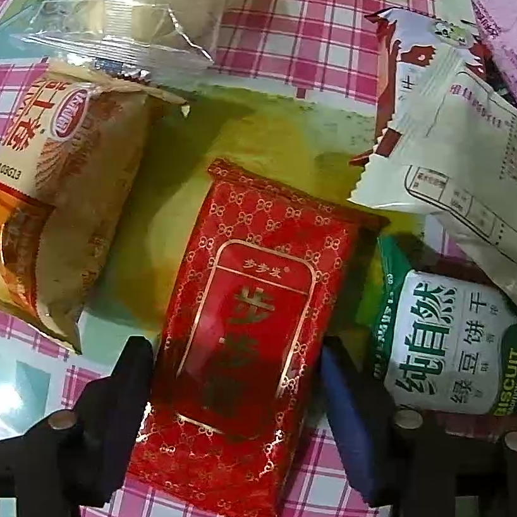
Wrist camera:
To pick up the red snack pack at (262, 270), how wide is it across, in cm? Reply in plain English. The width of the red snack pack at (262, 270) is 4.8 cm.
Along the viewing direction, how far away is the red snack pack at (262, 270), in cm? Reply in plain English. From the viewpoint of this photo, the red snack pack at (262, 270) is 11.7 cm away.
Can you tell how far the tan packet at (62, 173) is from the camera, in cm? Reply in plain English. In camera coordinates, the tan packet at (62, 173) has a depth of 10.5 cm.
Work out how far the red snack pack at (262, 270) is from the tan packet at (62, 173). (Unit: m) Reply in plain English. As the crow flies, the red snack pack at (262, 270) to the tan packet at (62, 173) is 0.067 m.
